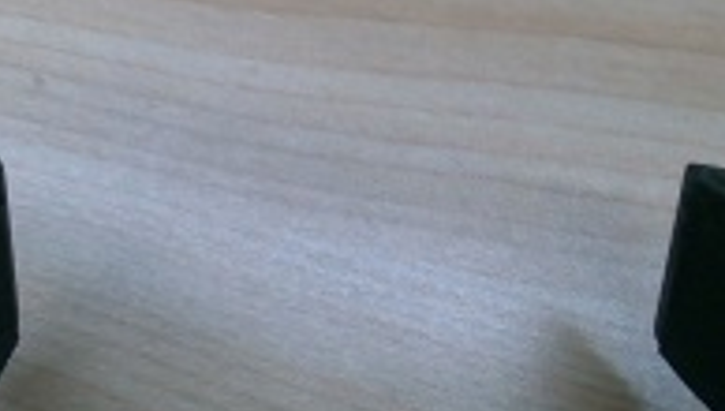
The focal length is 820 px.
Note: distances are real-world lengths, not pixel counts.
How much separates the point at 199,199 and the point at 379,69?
3.6 centimetres

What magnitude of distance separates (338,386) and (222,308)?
0.02 meters

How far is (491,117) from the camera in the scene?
0.423ft

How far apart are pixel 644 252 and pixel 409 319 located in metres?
0.04

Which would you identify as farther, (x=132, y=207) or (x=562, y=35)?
(x=562, y=35)

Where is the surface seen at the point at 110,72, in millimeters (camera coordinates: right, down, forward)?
(-40, -21, 123)

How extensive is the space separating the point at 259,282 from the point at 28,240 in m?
0.03

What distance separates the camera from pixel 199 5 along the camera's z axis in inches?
5.18

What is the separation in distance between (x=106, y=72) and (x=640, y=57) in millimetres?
87

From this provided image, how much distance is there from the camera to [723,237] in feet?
0.29

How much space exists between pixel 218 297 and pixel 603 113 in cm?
6.7

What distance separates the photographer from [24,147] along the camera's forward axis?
11.6 centimetres

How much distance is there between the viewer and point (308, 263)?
0.373 feet

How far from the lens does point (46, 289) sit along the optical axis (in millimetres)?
107

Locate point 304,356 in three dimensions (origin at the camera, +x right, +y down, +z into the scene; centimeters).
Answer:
(-0.8, 2.0, 10.8)

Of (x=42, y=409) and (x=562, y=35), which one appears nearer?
(x=42, y=409)

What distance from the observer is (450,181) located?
0.12m

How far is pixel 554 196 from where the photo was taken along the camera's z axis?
4.89 inches

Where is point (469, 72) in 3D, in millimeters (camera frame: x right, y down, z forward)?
(17, -21, 132)

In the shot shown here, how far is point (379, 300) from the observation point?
11.3 centimetres
